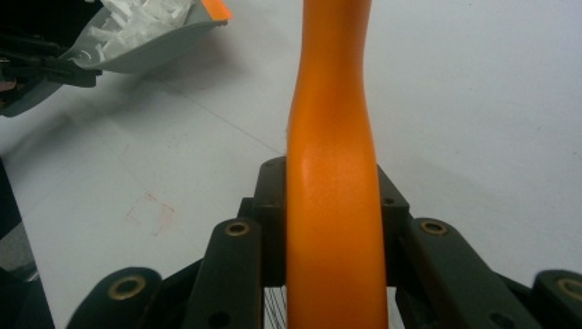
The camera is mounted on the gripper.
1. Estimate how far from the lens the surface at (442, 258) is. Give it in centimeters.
I'd estimate 6.1 cm.
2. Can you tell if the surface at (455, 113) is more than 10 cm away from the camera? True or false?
true
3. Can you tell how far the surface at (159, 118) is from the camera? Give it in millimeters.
Looks like 307 mm.
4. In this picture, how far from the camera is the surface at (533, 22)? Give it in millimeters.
About 221 mm from the camera.
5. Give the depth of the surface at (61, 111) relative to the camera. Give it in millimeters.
That's 382 mm.
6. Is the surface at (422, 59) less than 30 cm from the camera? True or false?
true
